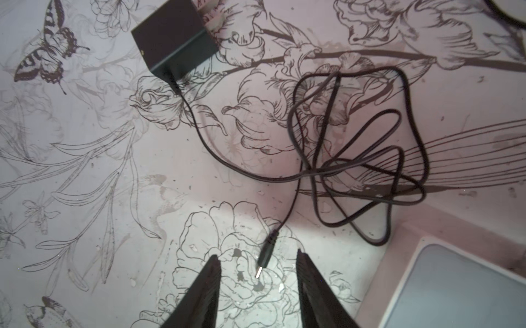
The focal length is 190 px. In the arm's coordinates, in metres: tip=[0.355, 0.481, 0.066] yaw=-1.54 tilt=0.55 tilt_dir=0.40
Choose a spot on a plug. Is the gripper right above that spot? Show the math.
Plug: pixel (266, 251)
Where the gripper would land: (269, 234)
Offset right in the image ≈ -0.002 m
Offset up in the image ≈ -0.011 m
Image right, in the arm's axes = (cos(yaw), sin(yaw)) = (cos(-1.54), sin(-1.54)) = (0.031, -1.000)
Image up, in the arm's axes = (-sin(yaw), cos(yaw)) = (1.000, 0.031)
Move = offset right · image right + offset up · image up = -0.002 · (0.031, -1.000) + (-0.011) · (1.000, 0.031) = (-0.011, 0.002) m
Goal = tip + move = (0.355, 0.481) + (-0.011, 0.002) = (0.344, 0.483) m
Distance to move = √((-0.011)² + 0.002²) = 0.011 m
Lined up (within 0.02 m)? 0.011 < 0.02, so yes
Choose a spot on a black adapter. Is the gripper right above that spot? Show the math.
Black adapter: pixel (173, 40)
Where the gripper would land: (269, 234)
Offset right in the image ≈ -0.061 m
Offset up in the image ≈ 0.129 m
Image right, in the arm's axes = (cos(yaw), sin(yaw)) = (cos(-1.54), sin(-1.54)) = (0.031, -1.000)
Image up, in the arm's axes = (-sin(yaw), cos(yaw)) = (1.000, 0.031)
Move = offset right · image right + offset up · image up = -0.061 · (0.031, -1.000) + 0.129 · (1.000, 0.031) = (0.127, 0.065) m
Goal = tip + move = (0.355, 0.481) + (0.127, 0.065) = (0.482, 0.546) m
Distance to move = √(0.127² + 0.065²) = 0.143 m
Lined up (within 0.02 m)? 0.143 ≥ 0.02, so no
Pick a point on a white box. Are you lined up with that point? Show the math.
White box: pixel (455, 283)
Where the gripper would land: (269, 234)
Offset right in the image ≈ 0.105 m
Offset up in the image ≈ -0.013 m
Image right, in the arm's axes = (cos(yaw), sin(yaw)) = (cos(-1.54), sin(-1.54)) = (0.031, -1.000)
Image up, in the arm's axes = (-sin(yaw), cos(yaw)) = (1.000, 0.031)
Move = offset right · image right + offset up · image up = 0.105 · (0.031, -1.000) + (-0.013) · (1.000, 0.031) = (-0.010, -0.105) m
Goal = tip + move = (0.355, 0.481) + (-0.010, -0.105) = (0.345, 0.376) m
Distance to move = √((-0.010)² + (-0.105)²) = 0.105 m
Lined up (within 0.02 m)? 0.105 ≥ 0.02, so no
